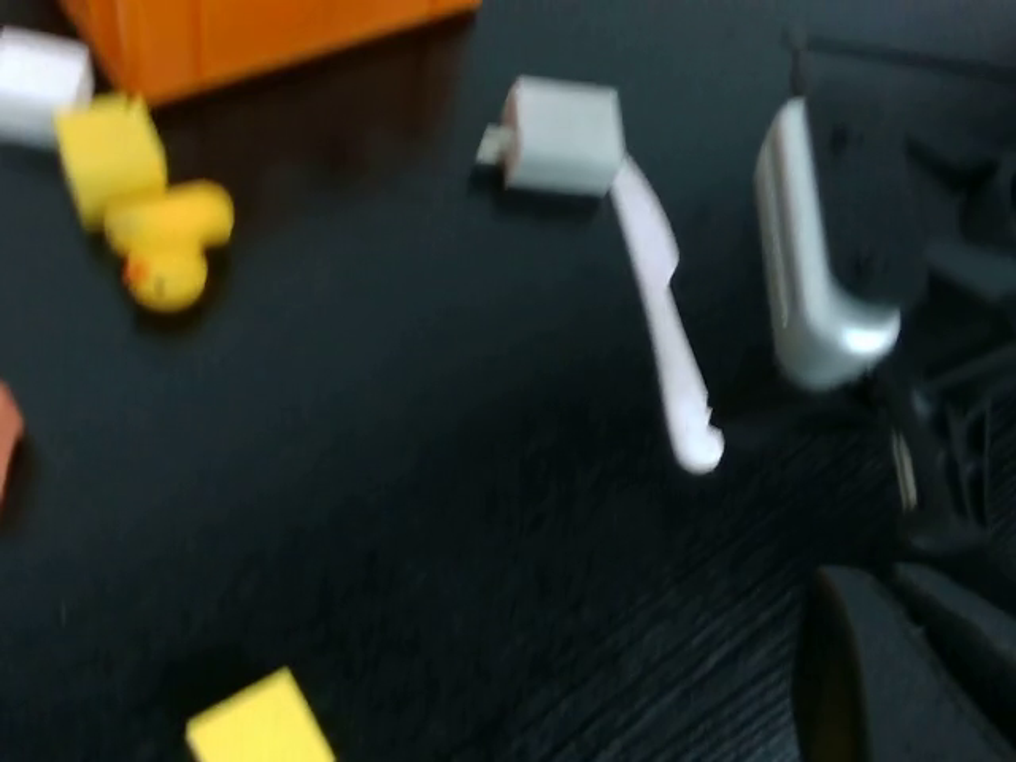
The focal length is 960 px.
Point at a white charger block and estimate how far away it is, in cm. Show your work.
Pixel: (559, 135)
Edges: (489, 128), (625, 145)
Size in the image = sqrt((625 - 489)**2 + (145 - 128)**2) = 137 px
Actual size ~ 6.7 cm
Distance from the camera = focal length * actual size / size in the image = 960 * 6.7 / 137 = 46.9 cm
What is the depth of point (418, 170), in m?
0.471
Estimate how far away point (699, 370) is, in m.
0.462
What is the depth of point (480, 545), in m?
0.397
